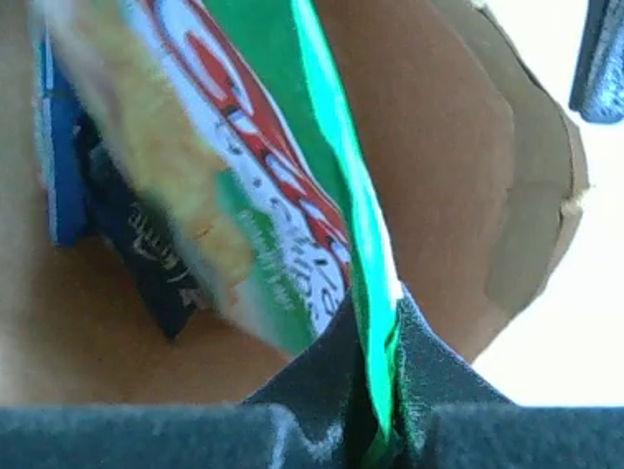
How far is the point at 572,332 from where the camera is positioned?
0.64m

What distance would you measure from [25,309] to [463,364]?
267mm

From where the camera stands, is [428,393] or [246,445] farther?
[428,393]

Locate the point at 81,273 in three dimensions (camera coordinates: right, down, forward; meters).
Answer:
(-0.120, 0.020, 0.354)

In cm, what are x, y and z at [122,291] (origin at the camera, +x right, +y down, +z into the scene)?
(-10.0, 3.0, 36.0)

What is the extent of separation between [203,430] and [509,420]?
0.02m

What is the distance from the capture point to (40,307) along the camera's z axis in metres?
0.32

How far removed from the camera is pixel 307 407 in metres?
0.08

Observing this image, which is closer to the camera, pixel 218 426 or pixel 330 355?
pixel 218 426

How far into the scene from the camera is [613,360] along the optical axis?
1.987 ft

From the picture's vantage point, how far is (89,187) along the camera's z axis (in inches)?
13.30

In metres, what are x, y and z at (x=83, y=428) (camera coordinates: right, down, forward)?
(-0.012, 0.010, 0.036)

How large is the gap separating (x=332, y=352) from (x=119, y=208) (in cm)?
25.8

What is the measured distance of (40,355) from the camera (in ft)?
0.96

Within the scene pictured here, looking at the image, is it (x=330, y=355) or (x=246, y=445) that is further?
(x=330, y=355)

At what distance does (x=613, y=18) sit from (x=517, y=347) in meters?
0.56

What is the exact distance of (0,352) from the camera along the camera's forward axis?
273mm

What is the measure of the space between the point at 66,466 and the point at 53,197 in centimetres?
32.8

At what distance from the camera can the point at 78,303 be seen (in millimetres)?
339

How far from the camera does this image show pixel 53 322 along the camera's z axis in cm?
31.9
